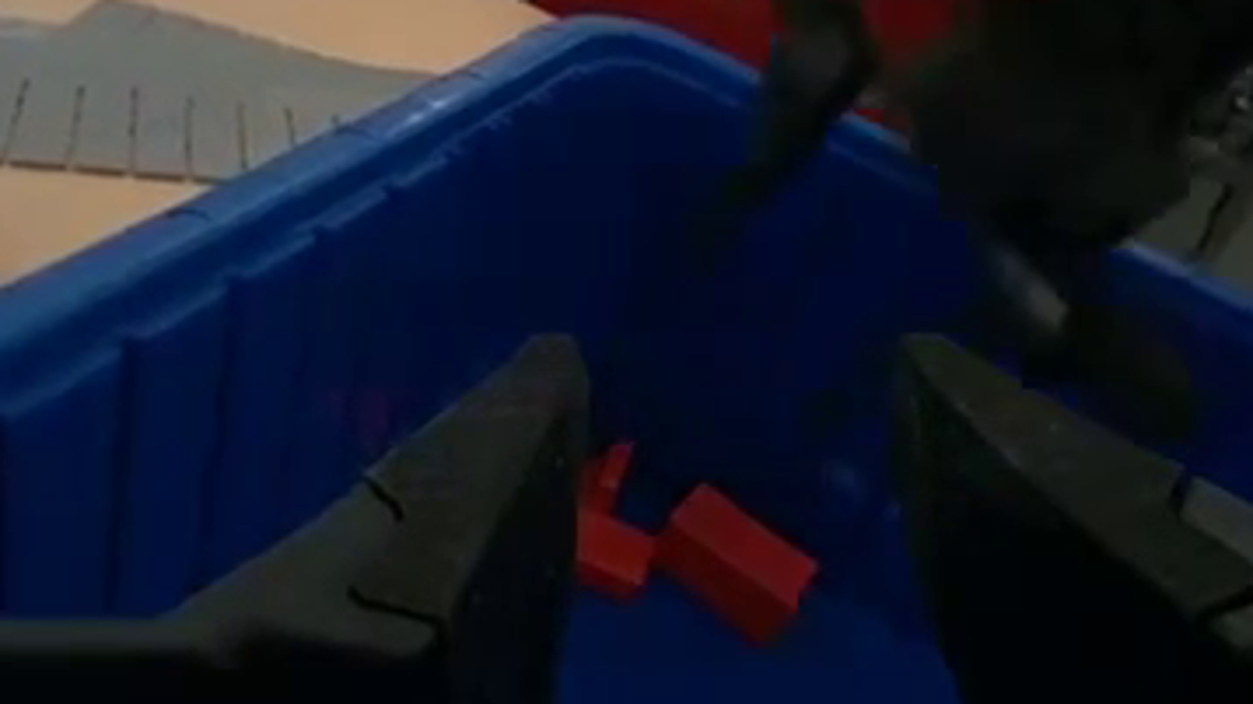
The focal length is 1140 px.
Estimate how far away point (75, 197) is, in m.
0.613
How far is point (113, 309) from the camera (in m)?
0.227
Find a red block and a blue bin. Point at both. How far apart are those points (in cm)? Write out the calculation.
Red block: pixel (719, 551), depth ≈ 45.9 cm
Blue bin: pixel (82, 443), depth ≈ 22.6 cm
Difference across the image ≈ 17.4 cm
Depth difference = 45.9 - 22.6 = 23.3 cm
Total distance = √(difference across the image² + depth difference²) = √(17.4² + 23.3²) = 29.1 cm
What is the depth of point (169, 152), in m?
0.679
